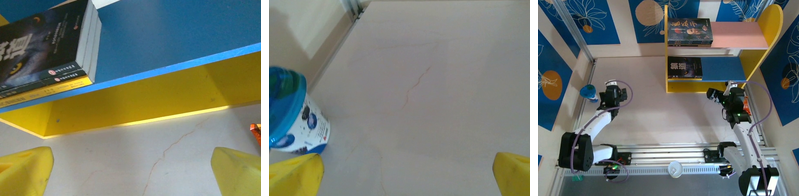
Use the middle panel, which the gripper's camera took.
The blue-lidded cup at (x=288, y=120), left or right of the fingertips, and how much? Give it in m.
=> Roughly 0.117 m to the left for the blue-lidded cup at (x=288, y=120).
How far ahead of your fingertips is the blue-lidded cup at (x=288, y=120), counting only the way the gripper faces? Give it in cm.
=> The blue-lidded cup at (x=288, y=120): 7.0 cm.
